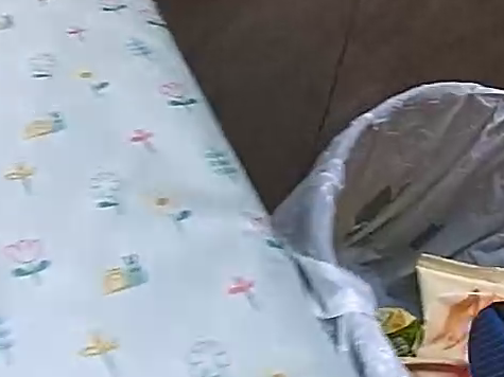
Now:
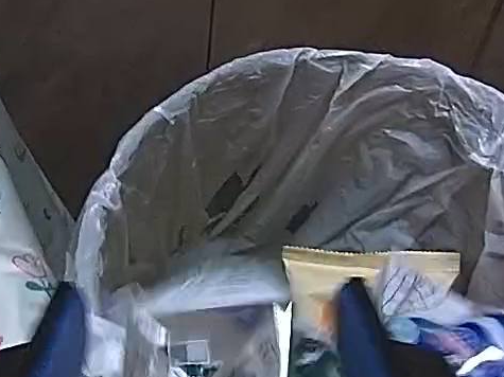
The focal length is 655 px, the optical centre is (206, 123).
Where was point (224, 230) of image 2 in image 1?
[360, 239]
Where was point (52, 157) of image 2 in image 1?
hidden
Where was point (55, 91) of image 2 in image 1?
hidden
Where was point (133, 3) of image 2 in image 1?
[281, 32]
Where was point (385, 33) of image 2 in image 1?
hidden
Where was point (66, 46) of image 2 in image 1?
[216, 62]
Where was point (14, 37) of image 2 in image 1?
hidden
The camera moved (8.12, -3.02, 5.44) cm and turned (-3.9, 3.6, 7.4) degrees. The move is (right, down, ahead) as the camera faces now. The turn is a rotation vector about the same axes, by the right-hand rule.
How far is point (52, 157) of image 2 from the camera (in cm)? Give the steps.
Same point in image 1: hidden, so can't triangulate
Depth ≈ 63.0 cm
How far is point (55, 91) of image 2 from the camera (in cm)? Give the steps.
Same point in image 1: hidden, so can't triangulate
Depth ≈ 57.6 cm
